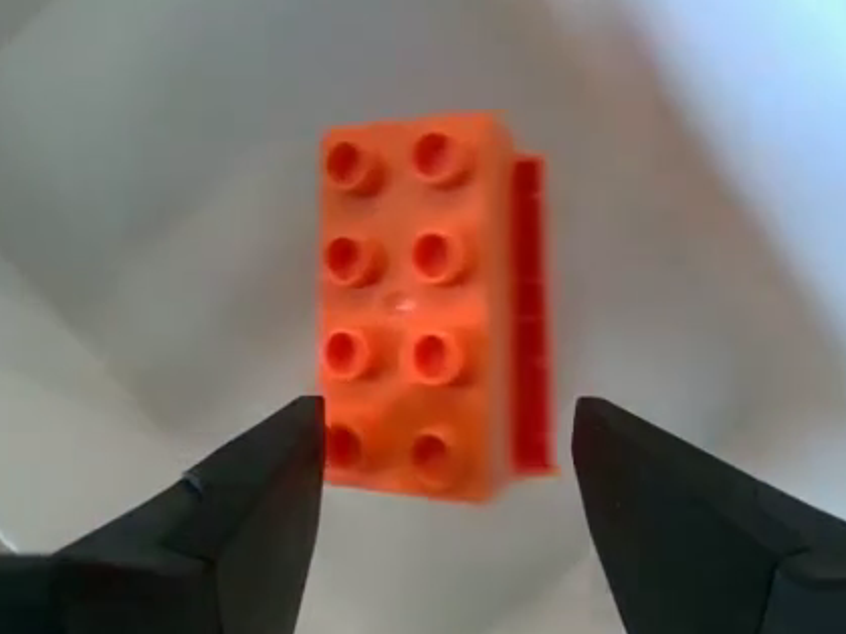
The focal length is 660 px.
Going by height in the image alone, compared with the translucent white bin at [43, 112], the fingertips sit lower.
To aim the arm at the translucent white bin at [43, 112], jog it 0.09m left and 0.05m up.
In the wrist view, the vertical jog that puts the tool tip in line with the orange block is 0.02m up.
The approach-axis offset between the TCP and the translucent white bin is 0.06m.
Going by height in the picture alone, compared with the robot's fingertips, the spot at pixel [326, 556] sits lower.
